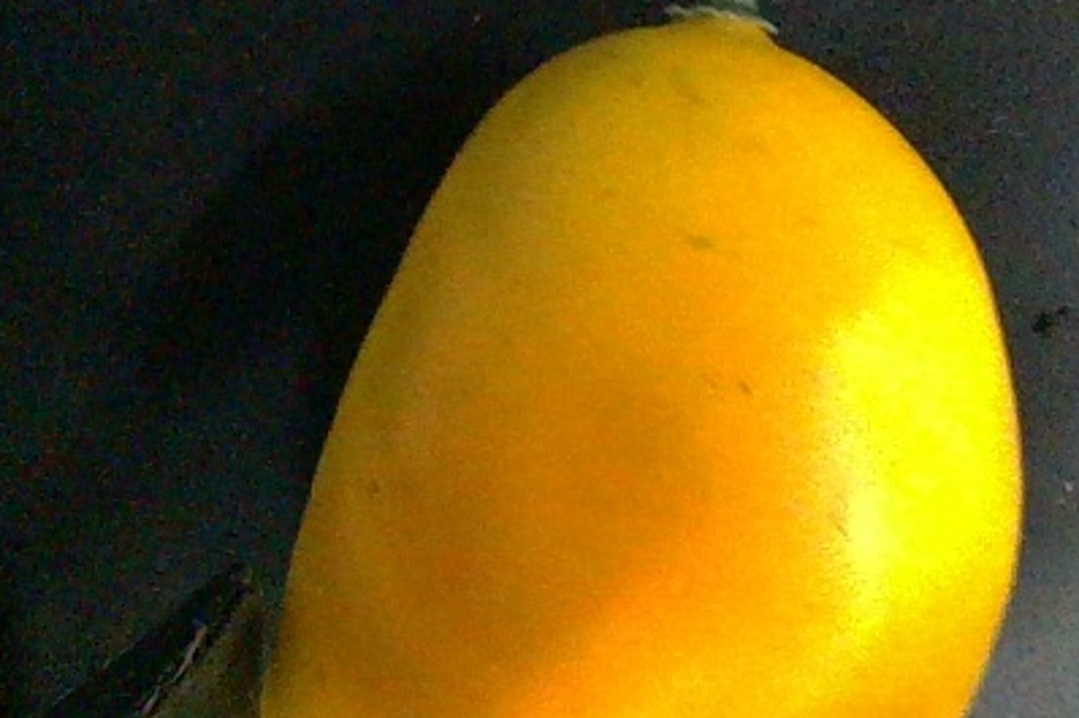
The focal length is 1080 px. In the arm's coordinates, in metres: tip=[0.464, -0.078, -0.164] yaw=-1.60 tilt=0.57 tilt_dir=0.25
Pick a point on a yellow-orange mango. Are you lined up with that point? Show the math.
Yellow-orange mango: at (646, 494)
Where the gripper would land: (703, 612)
Gap right in the picture ≈ -0.002 m
Gap up in the picture ≈ 0.013 m
Picture right, in the arm's axes = (cos(yaw), sin(yaw)) = (cos(-1.60), sin(-1.60)) = (-0.029, -1.000)
Picture up, in the arm's axes = (-sin(yaw), cos(yaw)) = (1.000, -0.029)
Move = gap right × picture right + gap up × picture up = -0.002 × (-0.029, -1.000) + 0.013 × (1.000, -0.029) = (0.013, 0.002) m
Goal = tip + move = (0.464, -0.078) + (0.013, 0.002) = (0.477, -0.076) m
Distance to move = √(0.013² + 0.002²) = 0.013 m
Lined up (within 0.02 m)? 0.013 < 0.02, so yes
